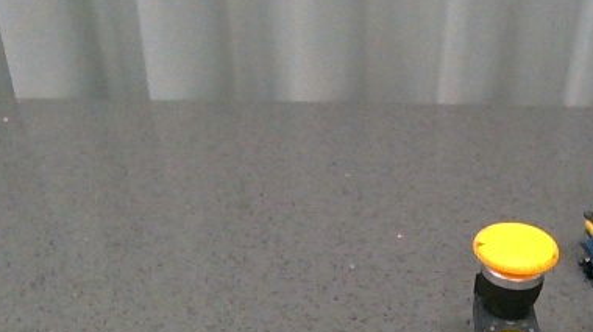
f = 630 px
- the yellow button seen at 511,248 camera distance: 28 cm.
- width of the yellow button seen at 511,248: 4 cm.
